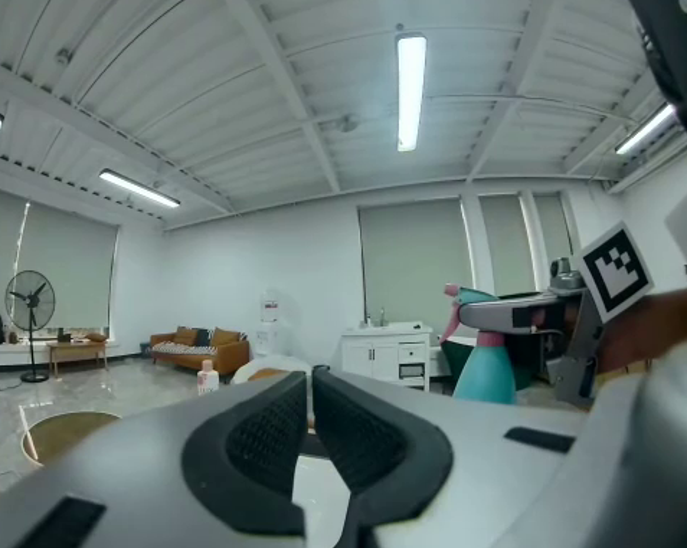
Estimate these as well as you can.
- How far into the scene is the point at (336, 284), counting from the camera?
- around 309.3 centimetres
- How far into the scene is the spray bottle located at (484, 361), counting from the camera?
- around 20.4 centimetres
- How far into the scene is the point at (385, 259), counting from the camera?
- around 313.4 centimetres
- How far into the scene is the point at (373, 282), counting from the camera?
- around 312.2 centimetres
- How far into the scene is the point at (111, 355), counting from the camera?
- around 231.0 centimetres
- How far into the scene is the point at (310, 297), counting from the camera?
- around 310.8 centimetres
